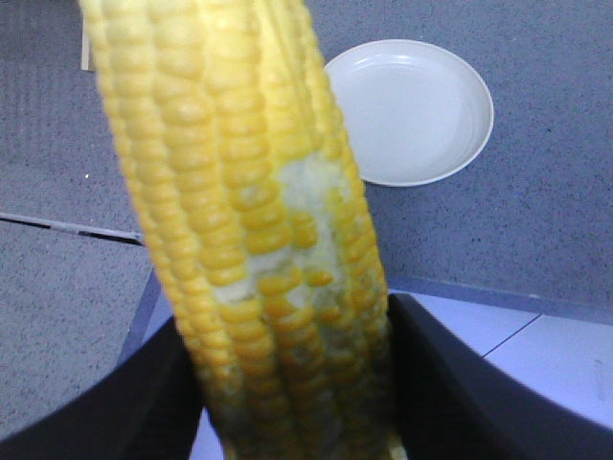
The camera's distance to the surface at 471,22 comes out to sixty-one centimetres.
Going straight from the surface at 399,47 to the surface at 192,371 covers fifty-four centimetres.
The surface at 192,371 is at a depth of ten centimetres.
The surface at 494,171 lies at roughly fifty centimetres from the camera.
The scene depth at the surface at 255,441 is ten centimetres.
